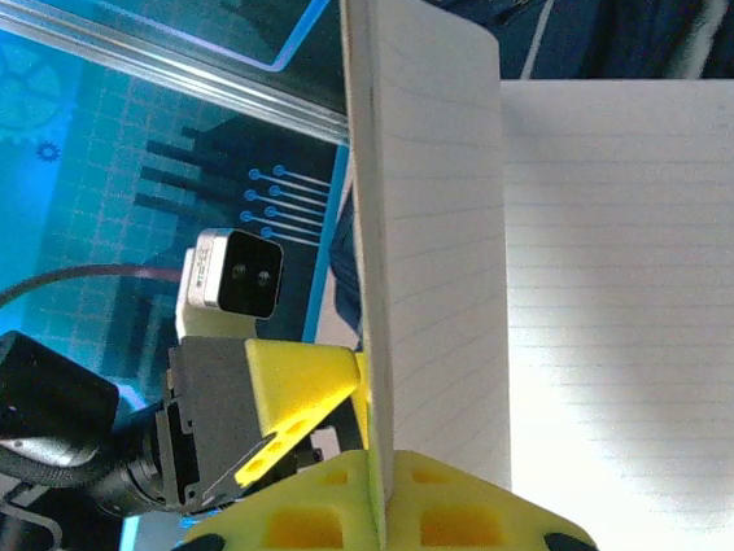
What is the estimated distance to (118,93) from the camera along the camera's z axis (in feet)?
2.533

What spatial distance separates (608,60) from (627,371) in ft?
0.636

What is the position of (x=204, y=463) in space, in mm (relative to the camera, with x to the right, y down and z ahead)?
(-58, 67, 179)

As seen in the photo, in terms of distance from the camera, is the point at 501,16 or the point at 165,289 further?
the point at 165,289

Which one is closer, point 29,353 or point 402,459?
point 402,459

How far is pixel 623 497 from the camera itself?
219 mm

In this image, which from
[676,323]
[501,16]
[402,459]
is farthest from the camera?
[501,16]

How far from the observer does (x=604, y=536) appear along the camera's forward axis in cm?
22.2

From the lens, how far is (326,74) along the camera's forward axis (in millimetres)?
764

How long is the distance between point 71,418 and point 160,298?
58.2 centimetres

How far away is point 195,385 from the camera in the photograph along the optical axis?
0.617ft

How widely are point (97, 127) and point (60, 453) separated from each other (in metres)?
0.656

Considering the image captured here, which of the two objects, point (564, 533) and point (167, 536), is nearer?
point (564, 533)

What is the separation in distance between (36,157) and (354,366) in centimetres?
74.2

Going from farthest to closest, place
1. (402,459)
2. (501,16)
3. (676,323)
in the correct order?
(501,16), (676,323), (402,459)

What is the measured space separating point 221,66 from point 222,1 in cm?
16.6

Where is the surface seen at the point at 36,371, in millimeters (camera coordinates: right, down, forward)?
(-151, 44, 232)

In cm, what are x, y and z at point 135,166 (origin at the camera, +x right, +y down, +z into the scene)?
(-35.3, -16.6, 78.1)

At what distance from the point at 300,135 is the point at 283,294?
0.278 meters

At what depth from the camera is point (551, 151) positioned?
204mm

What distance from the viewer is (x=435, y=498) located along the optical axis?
0.071 m

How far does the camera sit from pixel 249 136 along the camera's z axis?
0.854 metres

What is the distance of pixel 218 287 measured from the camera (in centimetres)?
24.7
